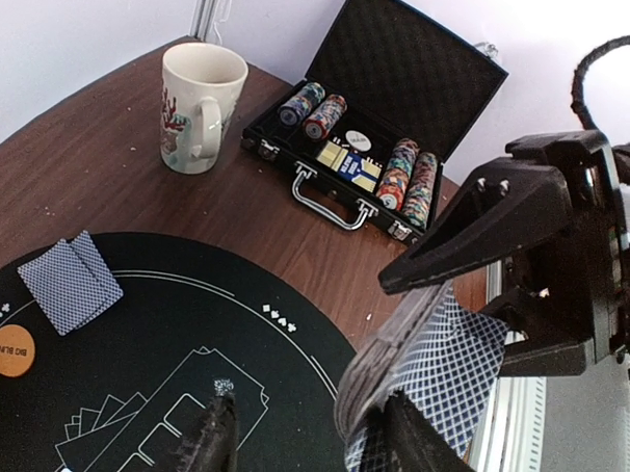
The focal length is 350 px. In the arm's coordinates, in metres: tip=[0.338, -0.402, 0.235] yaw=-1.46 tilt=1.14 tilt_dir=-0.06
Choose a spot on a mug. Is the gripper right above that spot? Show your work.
Mug: at (197, 60)
Spot straight below the gripper: (224, 446)
Gap right in the picture ≈ -0.107 m
Gap up in the picture ≈ 0.356 m
Picture right, in the arm's axes = (cos(yaw), sin(yaw)) = (cos(-1.46), sin(-1.46)) = (0.111, -0.994)
Picture up, in the arm's axes = (-sin(yaw), cos(yaw)) = (0.994, 0.111)
Move = gap right × picture right + gap up × picture up = -0.107 × (0.111, -0.994) + 0.356 × (0.994, 0.111) = (0.342, 0.146) m
Target = tip + move = (0.338, -0.402) + (0.342, 0.146) = (0.680, -0.256) m
Length of the move = √(0.342² + 0.146²) = 0.372 m
Lined up (within 0.02 m)? 0.372 ≥ 0.02, so no
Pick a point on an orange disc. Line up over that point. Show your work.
Orange disc: at (11, 351)
Spot straight below the gripper: (224, 446)
Gap right in the picture ≈ -0.204 m
Gap up in the picture ≈ 0.037 m
Picture right, in the arm's axes = (cos(yaw), sin(yaw)) = (cos(-1.46), sin(-1.46)) = (0.111, -0.994)
Picture up, in the arm's axes = (-sin(yaw), cos(yaw)) = (0.994, 0.111)
Move = gap right × picture right + gap up × picture up = -0.204 × (0.111, -0.994) + 0.037 × (0.994, 0.111) = (0.014, 0.207) m
Target = tip + move = (0.338, -0.402) + (0.014, 0.207) = (0.352, -0.195) m
Length of the move = √(0.014² + 0.207²) = 0.207 m
Lined up already (within 0.02 m)? 0.207 ≥ 0.02, so no
